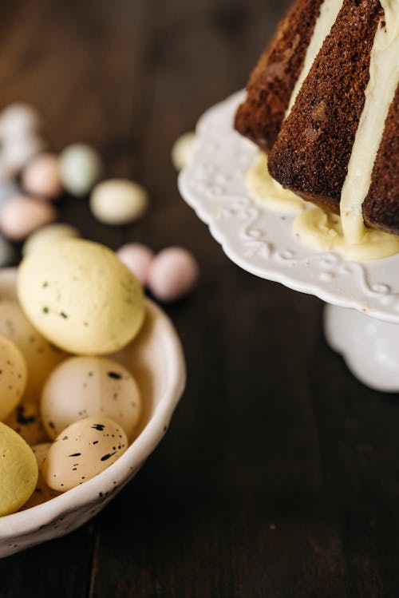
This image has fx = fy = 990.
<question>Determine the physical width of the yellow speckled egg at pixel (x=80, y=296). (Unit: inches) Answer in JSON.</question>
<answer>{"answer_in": 1.5}</answer>
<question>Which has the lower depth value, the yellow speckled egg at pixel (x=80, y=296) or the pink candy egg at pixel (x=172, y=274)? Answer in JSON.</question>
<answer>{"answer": "yellow speckled egg"}</answer>
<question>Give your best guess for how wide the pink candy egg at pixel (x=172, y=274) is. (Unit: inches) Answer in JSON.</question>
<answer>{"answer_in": 0.9}</answer>
